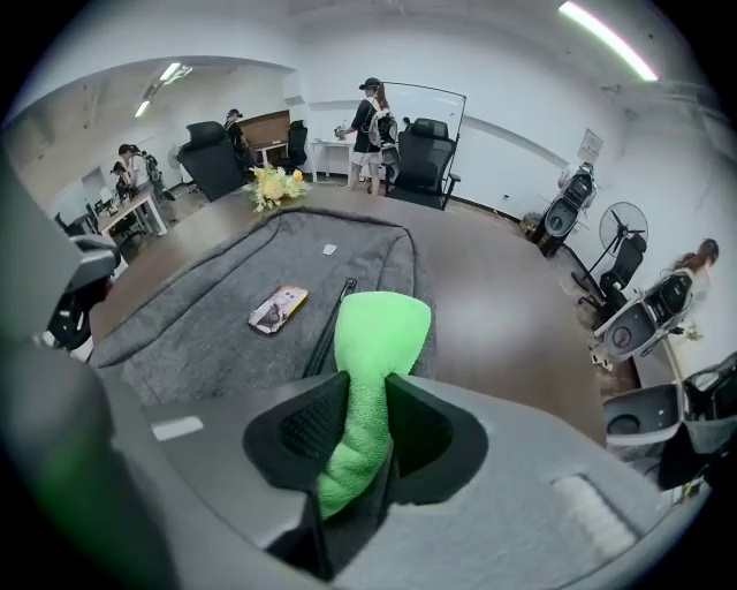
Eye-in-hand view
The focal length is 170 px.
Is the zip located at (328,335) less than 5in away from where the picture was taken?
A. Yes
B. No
B
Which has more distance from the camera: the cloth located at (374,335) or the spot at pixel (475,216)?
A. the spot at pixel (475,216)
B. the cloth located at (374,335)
A
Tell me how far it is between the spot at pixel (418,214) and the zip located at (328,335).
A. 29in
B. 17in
B
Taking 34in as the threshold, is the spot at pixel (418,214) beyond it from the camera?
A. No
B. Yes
A
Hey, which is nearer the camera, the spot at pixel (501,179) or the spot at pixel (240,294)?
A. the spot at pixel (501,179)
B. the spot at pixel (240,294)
B
